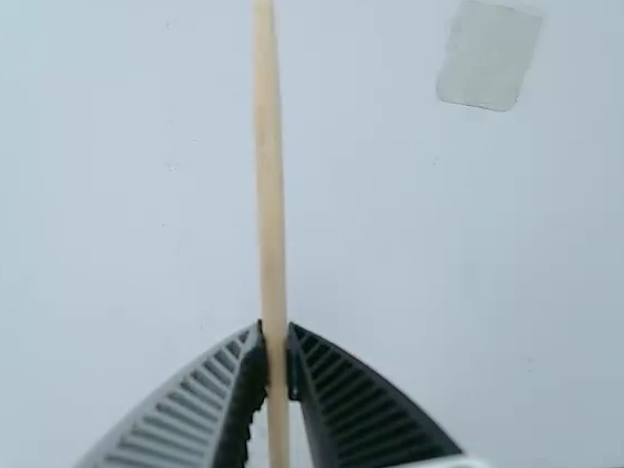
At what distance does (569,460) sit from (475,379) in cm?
13.2

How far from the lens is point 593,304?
368 mm

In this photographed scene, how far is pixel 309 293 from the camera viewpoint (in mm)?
334

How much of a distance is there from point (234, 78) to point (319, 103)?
0.155ft

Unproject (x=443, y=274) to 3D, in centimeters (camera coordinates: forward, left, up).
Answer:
(34.1, -9.1, -2.8)

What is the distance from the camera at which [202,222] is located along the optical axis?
0.303 m

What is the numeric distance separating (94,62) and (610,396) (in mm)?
453

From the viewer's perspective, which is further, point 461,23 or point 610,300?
point 610,300

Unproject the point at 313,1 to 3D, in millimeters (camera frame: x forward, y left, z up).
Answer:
(253, -1, 116)

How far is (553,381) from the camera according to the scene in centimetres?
39.7

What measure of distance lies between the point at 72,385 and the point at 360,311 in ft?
0.679

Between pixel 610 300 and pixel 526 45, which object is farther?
pixel 610 300

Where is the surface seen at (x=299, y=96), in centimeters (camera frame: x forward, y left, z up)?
(27.5, 0.7, 7.5)

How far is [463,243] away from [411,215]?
44 millimetres

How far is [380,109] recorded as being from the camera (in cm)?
28.4

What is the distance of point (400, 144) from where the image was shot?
0.295 m

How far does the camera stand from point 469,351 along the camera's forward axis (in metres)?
0.374

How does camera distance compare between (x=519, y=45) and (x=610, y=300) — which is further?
(x=610, y=300)

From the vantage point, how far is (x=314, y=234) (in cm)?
31.5

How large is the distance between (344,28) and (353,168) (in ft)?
0.252

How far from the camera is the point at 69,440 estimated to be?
1.203 feet
